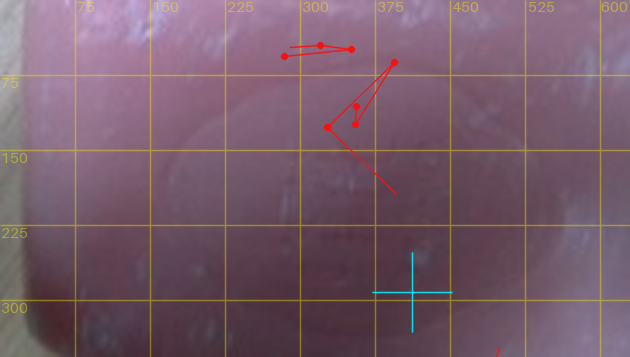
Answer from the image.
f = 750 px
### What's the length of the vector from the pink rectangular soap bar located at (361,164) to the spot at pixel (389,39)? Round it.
My estimate is 1 cm.

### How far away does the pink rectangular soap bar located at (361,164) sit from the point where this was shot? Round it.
Approximately 7 cm.

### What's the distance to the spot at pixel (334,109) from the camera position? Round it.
I'd estimate 7 cm.

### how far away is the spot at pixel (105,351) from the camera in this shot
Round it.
Roughly 8 cm from the viewpoint.

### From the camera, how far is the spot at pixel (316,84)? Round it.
I'd say 7 cm.

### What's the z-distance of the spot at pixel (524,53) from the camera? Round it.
Looks like 7 cm.

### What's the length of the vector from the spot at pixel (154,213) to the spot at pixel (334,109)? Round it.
My estimate is 2 cm.

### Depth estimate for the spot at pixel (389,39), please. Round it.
I'd estimate 7 cm.

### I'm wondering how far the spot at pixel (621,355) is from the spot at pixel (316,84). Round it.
Roughly 4 cm.

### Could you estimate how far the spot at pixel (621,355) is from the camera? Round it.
Roughly 8 cm.

